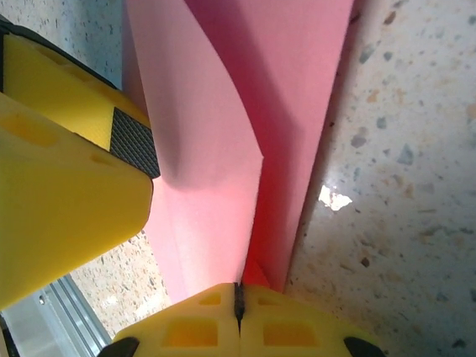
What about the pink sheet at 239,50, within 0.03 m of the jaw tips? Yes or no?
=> No.
